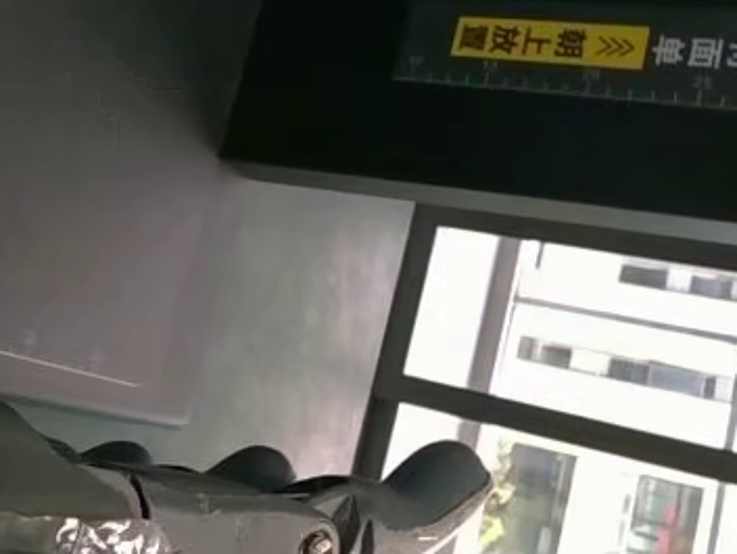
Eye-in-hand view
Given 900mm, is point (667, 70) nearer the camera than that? Yes
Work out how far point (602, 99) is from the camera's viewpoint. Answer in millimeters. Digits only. 416
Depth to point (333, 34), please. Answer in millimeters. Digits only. 469
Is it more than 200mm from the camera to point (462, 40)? Yes
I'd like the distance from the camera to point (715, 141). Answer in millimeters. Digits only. 396
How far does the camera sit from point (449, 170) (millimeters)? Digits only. 434
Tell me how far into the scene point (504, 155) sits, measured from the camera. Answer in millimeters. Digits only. 427
